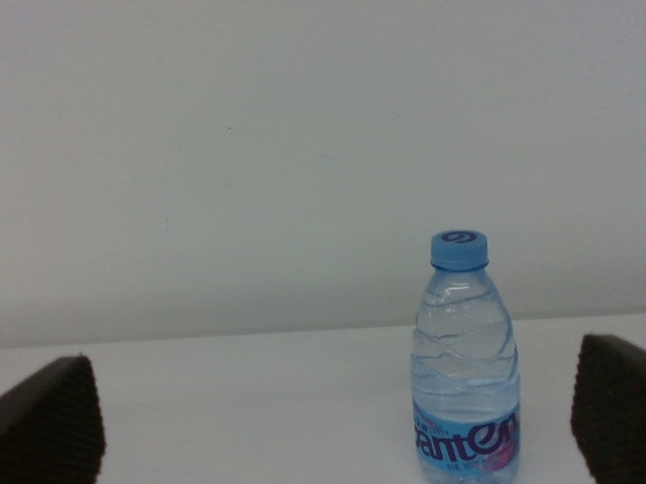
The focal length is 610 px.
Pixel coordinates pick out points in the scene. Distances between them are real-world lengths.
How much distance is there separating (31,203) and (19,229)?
33 mm

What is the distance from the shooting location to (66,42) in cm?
57.2

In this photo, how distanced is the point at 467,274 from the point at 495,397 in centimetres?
7.4

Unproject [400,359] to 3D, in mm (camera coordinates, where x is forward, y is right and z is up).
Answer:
(545, 69, -105)

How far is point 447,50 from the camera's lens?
0.567 meters

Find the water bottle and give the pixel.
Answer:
[464,355]

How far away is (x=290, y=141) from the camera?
0.600 metres

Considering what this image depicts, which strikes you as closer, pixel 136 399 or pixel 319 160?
pixel 136 399

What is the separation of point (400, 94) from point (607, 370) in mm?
502

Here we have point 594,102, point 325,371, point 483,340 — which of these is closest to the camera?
point 483,340

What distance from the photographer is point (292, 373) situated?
53.6 centimetres

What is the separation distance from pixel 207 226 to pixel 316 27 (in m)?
0.225

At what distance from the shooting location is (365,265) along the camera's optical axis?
0.642 m

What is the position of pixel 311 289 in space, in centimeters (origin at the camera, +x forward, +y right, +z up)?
(65.2, -1.2, -5.1)

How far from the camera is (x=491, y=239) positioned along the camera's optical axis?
0.628 meters

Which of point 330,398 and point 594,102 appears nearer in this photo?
point 330,398

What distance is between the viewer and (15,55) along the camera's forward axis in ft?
1.894

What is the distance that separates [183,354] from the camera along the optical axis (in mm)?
586
